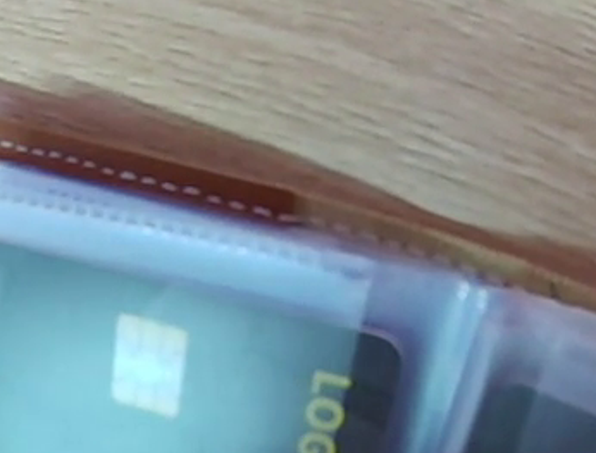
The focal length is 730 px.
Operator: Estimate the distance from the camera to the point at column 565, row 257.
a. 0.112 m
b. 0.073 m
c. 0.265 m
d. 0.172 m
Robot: b
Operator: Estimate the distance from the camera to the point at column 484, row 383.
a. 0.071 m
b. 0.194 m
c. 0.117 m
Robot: a
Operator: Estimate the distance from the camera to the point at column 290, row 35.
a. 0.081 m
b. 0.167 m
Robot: a
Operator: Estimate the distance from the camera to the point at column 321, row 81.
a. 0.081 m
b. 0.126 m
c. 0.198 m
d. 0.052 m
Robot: a
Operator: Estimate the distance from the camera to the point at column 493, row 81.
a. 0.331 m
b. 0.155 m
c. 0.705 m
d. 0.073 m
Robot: d
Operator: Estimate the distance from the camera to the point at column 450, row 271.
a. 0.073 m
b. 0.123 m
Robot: a
